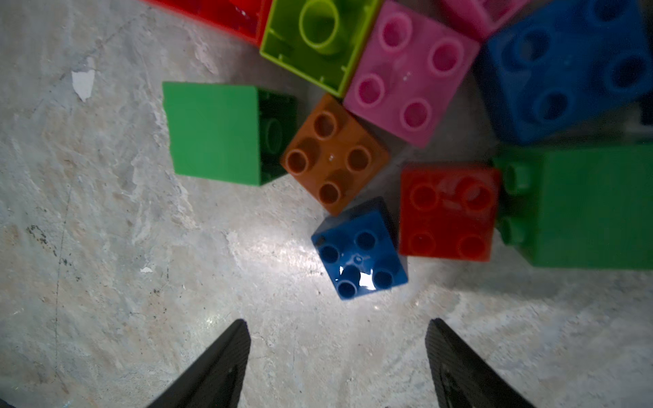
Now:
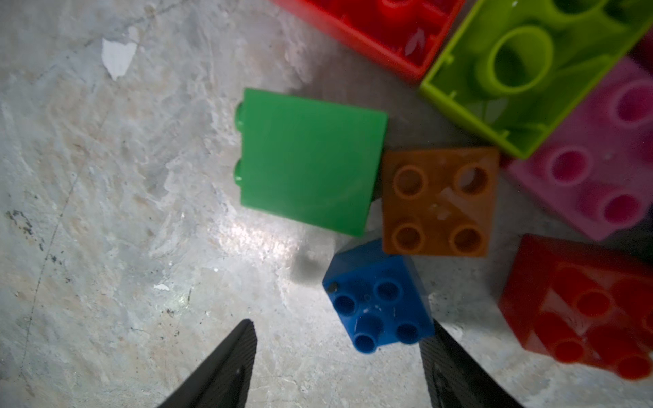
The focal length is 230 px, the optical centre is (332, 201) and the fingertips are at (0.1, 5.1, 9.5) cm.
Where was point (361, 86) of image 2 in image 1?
[252, 67]
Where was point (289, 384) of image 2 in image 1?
[258, 340]
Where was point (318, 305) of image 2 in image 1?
[264, 261]
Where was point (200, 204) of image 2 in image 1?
[160, 190]
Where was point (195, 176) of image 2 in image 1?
[152, 167]
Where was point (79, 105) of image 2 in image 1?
[63, 127]
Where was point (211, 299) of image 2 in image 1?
[184, 273]
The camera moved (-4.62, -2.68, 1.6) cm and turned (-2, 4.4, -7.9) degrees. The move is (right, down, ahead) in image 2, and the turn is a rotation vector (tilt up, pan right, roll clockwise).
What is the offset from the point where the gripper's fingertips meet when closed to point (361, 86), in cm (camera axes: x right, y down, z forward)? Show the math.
In image 1: (252, 67)
Lens distortion: small
Corrected for the turn = (252, 67) rotated by (2, -4.4, 7.9) degrees = (251, 41)
Shift in x = 251 − 361 = -110 px
Pixels from centre = 251 − 332 = -81 px
Depth = (focal length × move right − pixels from centre × move ahead) ÷ shift = (230 × (-4.62) − (-81) × 1.6) ÷ (-110) = (-1062.6 − (-129.6)) ÷ (-110) = -933 ÷ (-110) = 8.5 cm
Right of the camera ≈ 1.1 cm
Down from the camera ≈ -4.0 cm
Offset = (right, down, depth) − fingertips = (1.1, -4.0, 8.5) − (0.1, 5.1, 9.5) = (1.0, -9.1, -1.0) cm
Would closing now pinch that exact spot? no
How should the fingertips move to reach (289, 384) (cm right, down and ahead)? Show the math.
In image 1: (258, 340)
Lens distortion: small
Corrected for the turn = (258, 340) rotated by (2, -4.4, 7.9) degrees = (221, 321)
Shift in x = 221 − 289 = -68 px
Pixels from centre = 221 − 332 = -111 px
Depth = (focal length × move right − pixels from centre × move ahead) ÷ shift = (230 × (-4.62) − (-111) × 1.6) ÷ (-68) = (-1062.6 − (-177.6)) ÷ (-68) = -885 ÷ (-68) = 13.0 cm
Right of the camera ≈ -2.5 cm
Down from the camera ≈ 9.7 cm
Offset = (right, down, depth) − fingertips = (-2.5, 9.7, 13.0) − (0.1, 5.1, 9.5) = (-2.6, 4.6, 3.5) cm
Would closing now pinch that exact spot? no
